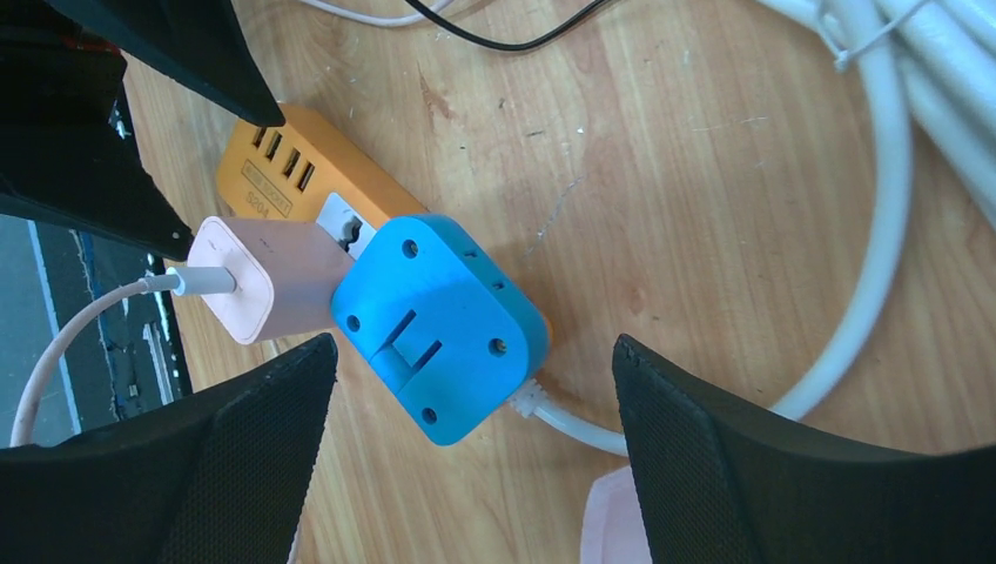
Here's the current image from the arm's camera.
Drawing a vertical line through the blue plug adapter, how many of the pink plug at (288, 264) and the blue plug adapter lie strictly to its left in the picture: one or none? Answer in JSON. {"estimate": "one"}
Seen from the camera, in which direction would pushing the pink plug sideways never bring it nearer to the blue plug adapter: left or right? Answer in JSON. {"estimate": "left"}
